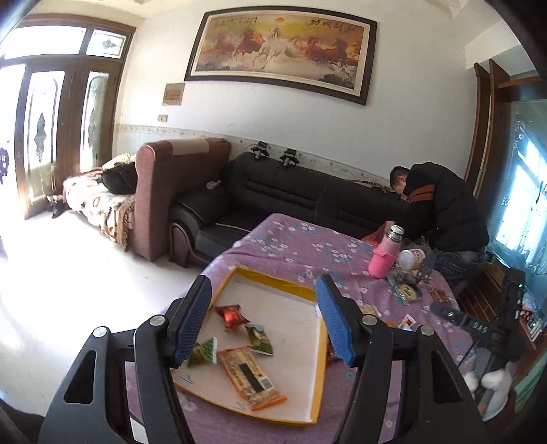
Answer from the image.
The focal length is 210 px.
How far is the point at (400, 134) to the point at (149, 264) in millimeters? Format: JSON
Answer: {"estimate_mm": 2413}
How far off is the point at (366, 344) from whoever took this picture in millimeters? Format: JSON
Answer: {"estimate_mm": 68}
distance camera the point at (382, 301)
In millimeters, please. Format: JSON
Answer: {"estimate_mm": 523}
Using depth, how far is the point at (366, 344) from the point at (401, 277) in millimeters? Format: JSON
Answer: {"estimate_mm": 723}
